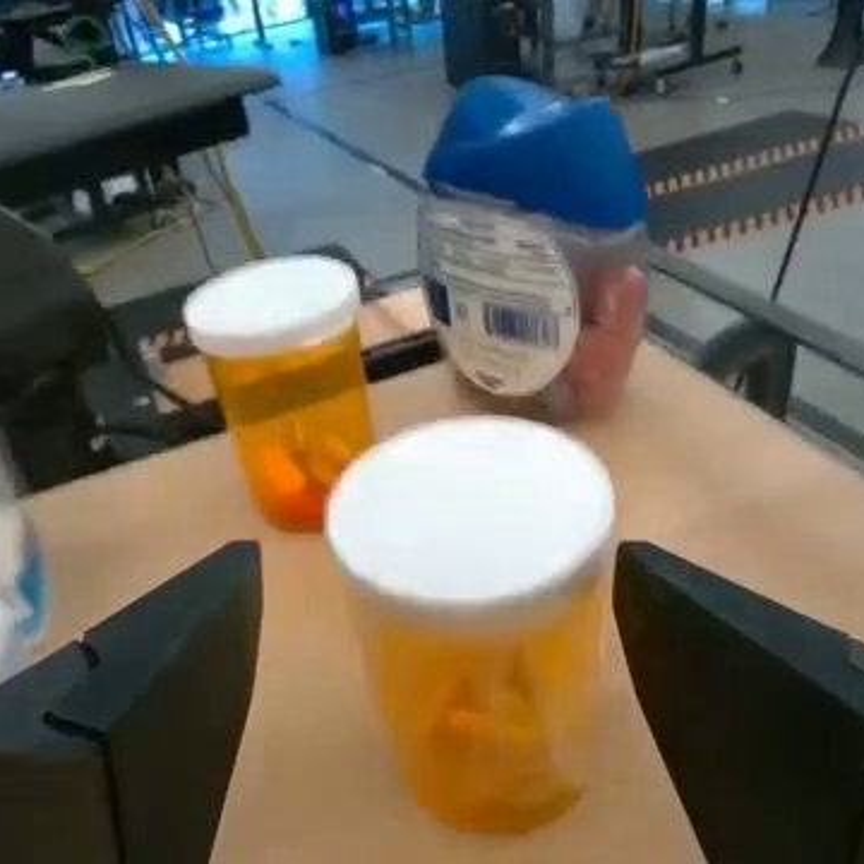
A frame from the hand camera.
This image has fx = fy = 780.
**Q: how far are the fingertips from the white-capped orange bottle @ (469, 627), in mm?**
Approximately 12 millimetres

